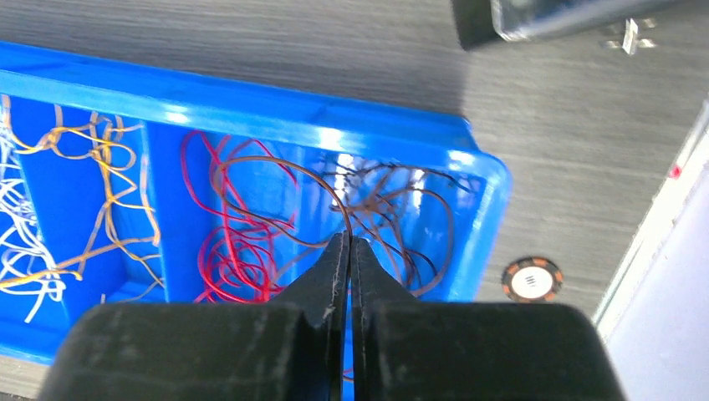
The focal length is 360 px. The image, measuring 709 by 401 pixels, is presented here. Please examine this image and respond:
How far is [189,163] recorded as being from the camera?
0.22m

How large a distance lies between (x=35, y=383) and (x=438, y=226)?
50.5 centimetres

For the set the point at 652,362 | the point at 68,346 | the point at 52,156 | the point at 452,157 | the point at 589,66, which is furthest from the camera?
the point at 652,362

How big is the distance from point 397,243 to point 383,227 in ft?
0.05

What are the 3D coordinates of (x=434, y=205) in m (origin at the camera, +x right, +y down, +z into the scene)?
(0.050, 0.002, 0.234)

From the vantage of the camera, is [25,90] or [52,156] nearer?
[25,90]

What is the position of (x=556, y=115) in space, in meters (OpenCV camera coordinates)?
(0.117, -0.050, 0.210)

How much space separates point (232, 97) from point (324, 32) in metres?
0.07

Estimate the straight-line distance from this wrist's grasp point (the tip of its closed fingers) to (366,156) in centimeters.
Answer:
3.6

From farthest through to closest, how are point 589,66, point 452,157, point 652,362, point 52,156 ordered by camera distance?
point 652,362, point 52,156, point 589,66, point 452,157

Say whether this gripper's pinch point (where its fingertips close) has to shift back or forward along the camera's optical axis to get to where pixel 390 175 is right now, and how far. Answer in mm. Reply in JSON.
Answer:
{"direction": "forward", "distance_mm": 82}

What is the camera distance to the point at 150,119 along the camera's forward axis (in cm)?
15.3

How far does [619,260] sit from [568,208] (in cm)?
5.6

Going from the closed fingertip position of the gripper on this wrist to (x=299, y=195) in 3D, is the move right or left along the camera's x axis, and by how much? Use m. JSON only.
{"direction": "left", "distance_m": 0.032}

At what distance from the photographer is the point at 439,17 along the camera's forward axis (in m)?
0.20

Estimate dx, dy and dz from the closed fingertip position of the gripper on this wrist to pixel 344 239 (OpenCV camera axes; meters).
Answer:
(-0.001, -0.003, -0.014)

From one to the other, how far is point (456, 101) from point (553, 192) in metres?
0.09

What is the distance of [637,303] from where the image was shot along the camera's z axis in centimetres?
27.9

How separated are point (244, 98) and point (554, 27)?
15.5cm

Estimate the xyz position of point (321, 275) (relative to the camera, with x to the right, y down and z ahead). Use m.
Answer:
(-0.009, 0.020, 0.097)

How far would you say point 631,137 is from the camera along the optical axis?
0.21 m

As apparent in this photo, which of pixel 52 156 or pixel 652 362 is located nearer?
pixel 52 156

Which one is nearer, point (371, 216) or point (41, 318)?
point (371, 216)

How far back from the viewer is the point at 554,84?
203mm

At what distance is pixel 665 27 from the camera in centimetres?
18.5

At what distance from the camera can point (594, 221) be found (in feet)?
0.77

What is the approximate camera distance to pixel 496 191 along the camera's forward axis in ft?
0.48
